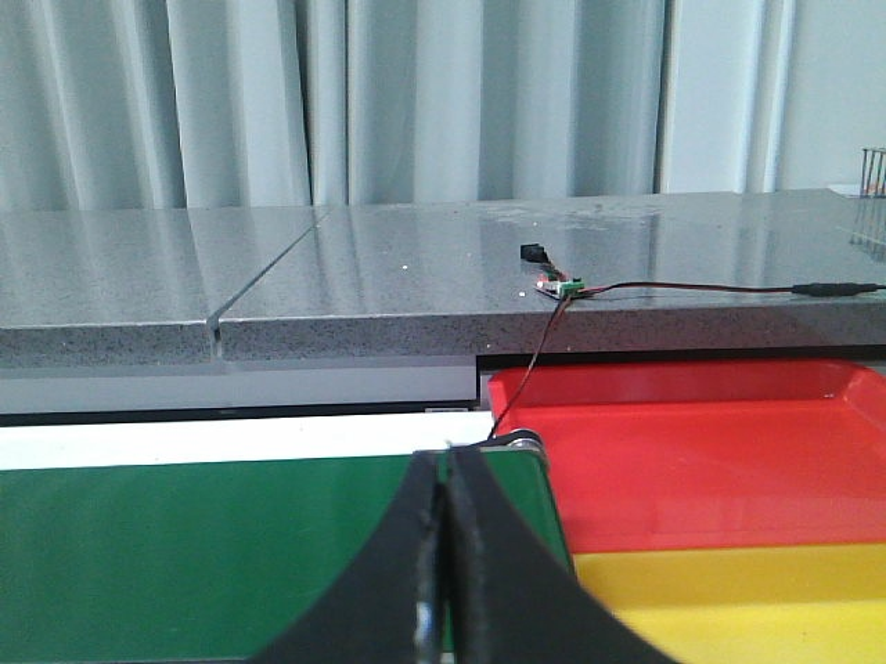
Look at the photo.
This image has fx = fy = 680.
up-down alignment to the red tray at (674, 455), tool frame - Down 211mm
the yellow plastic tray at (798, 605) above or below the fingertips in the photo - Below
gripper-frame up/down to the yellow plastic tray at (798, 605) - Down 203mm
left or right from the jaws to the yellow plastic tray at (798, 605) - Right
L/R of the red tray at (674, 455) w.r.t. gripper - Right
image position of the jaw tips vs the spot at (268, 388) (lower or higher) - Lower
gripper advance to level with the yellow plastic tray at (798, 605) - 194mm
